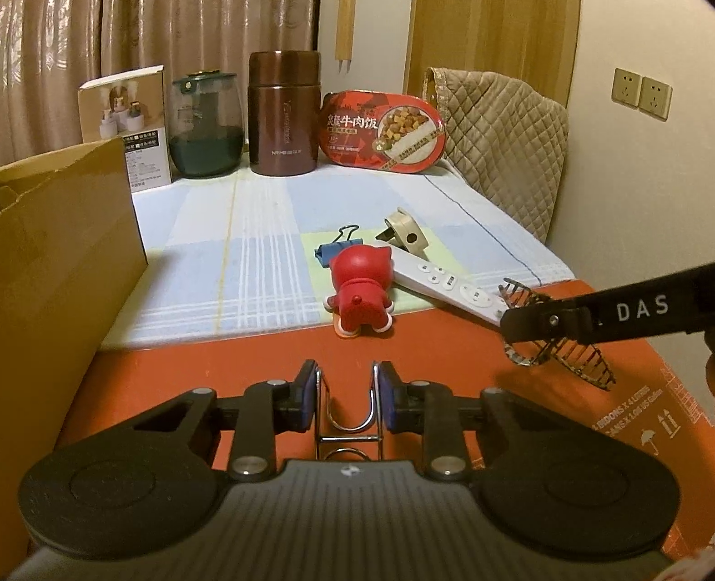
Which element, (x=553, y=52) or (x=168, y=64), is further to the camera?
(x=168, y=64)

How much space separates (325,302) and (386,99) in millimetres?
391

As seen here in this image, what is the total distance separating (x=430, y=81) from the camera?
0.55 m

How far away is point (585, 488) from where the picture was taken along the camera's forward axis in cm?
4.5

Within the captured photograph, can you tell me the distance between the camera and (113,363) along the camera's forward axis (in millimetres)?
193

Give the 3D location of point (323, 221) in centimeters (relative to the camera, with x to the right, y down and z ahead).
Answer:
(-3.8, -7.7, 37.4)

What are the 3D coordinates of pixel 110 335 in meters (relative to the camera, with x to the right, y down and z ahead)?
(-0.190, 0.036, 0.209)

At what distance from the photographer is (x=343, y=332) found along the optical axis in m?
0.24

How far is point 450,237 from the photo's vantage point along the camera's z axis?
36.9 centimetres

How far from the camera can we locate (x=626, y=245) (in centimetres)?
62.9

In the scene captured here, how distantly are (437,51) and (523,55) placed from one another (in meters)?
0.25

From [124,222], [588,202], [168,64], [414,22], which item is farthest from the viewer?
[168,64]

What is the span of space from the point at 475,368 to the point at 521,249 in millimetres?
207

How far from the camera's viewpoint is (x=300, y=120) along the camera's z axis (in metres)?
0.45

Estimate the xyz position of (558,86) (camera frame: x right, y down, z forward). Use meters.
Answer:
(0.528, -0.527, 0.647)

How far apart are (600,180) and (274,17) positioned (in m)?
1.29

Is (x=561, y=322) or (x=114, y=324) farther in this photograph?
(x=114, y=324)

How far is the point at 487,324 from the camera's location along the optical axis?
0.26m

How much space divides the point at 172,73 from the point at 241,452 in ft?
4.89

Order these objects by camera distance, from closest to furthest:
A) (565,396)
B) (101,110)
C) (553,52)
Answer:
(565,396)
(101,110)
(553,52)

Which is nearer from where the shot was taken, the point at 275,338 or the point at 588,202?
the point at 275,338

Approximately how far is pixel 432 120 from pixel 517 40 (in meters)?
0.39

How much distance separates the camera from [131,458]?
0.171ft
